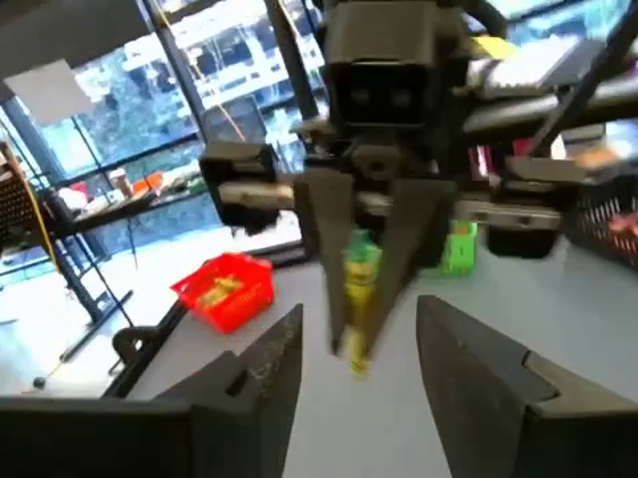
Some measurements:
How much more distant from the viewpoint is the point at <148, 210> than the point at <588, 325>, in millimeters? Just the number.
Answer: 1687
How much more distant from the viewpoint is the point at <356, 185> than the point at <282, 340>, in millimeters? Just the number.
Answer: 125
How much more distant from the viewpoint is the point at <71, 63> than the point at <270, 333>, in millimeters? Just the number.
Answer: 3016
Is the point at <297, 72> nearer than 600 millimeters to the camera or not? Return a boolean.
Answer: false
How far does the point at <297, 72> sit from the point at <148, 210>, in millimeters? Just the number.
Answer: 1292
